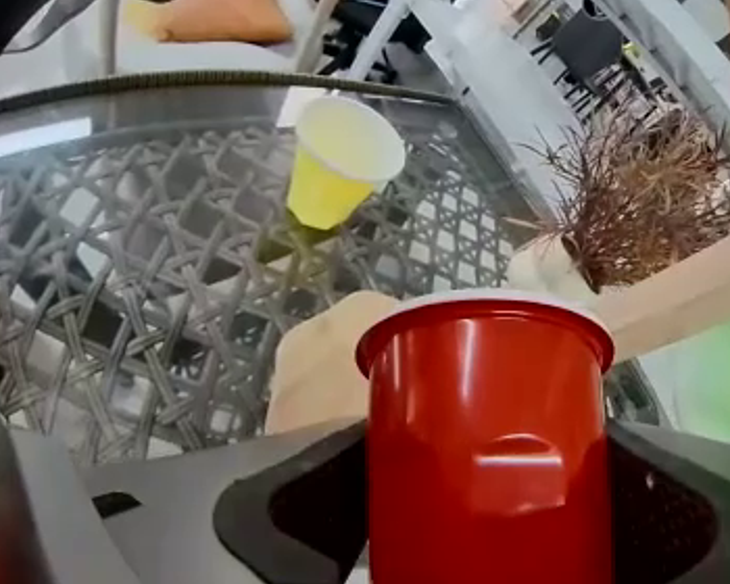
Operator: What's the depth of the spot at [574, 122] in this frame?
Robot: 80 centimeters
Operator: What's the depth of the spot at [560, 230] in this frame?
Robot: 25 centimeters
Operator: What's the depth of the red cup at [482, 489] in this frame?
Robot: 7 centimeters
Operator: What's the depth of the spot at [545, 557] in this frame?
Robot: 6 centimeters
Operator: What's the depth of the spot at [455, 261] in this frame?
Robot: 31 centimeters
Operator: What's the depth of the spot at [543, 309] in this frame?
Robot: 8 centimeters
